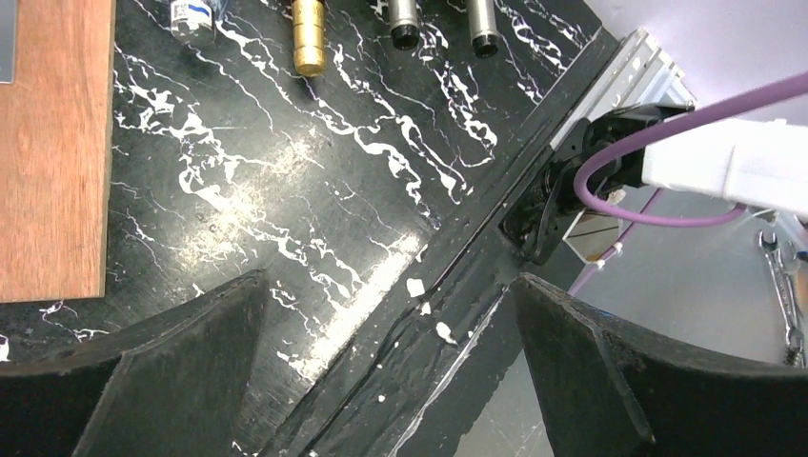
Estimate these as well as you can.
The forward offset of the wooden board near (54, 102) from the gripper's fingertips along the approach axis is 21.0 cm.
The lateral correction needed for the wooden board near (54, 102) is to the left.
